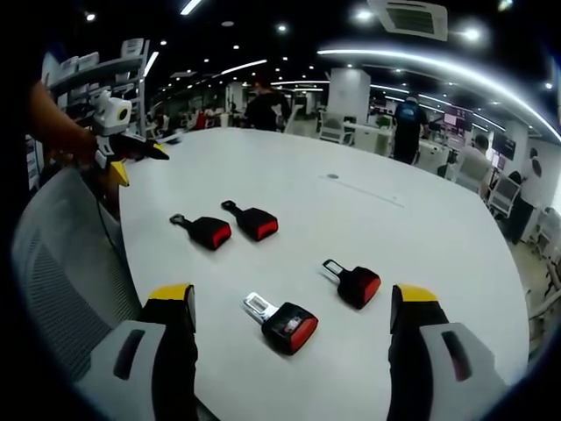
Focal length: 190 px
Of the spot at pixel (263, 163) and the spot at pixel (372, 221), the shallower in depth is the spot at pixel (372, 221).
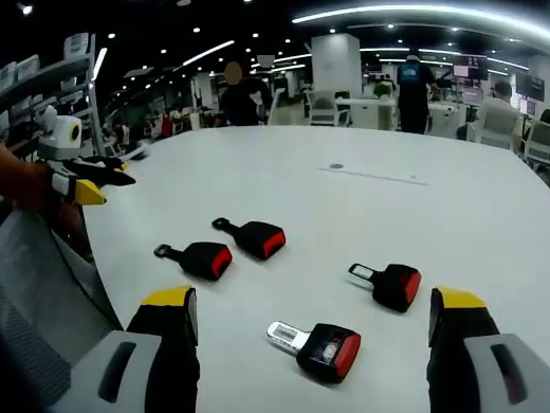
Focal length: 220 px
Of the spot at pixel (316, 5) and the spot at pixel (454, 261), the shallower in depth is the spot at pixel (454, 261).
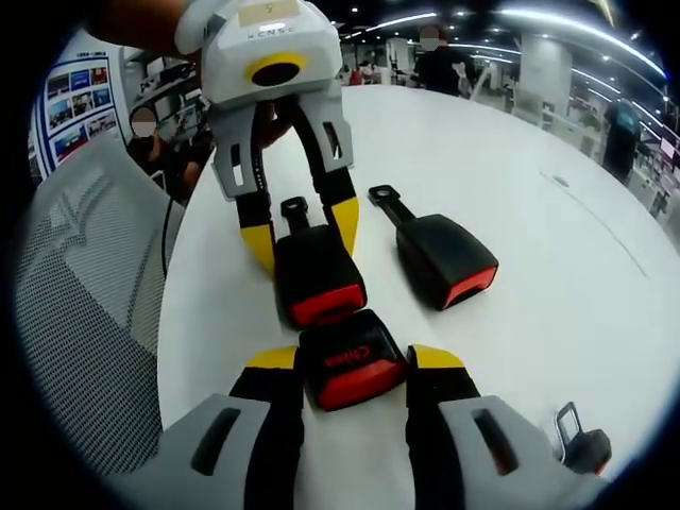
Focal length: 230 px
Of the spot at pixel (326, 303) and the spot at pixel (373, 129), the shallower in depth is the spot at pixel (326, 303).
